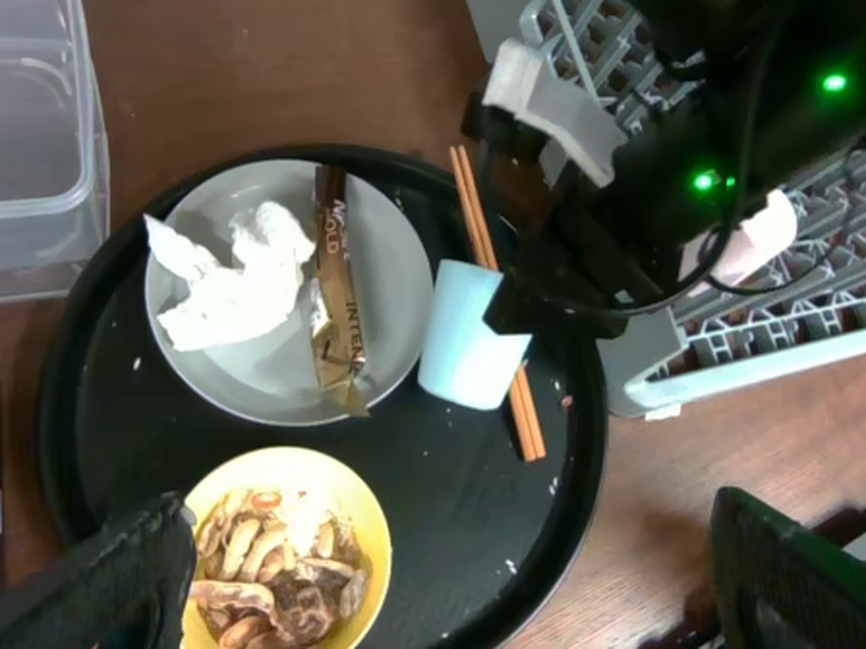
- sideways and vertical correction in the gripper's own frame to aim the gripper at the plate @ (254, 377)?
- 130 mm left, then 149 mm down
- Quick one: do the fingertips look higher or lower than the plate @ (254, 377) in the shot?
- lower
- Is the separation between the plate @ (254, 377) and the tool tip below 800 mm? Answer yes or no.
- yes
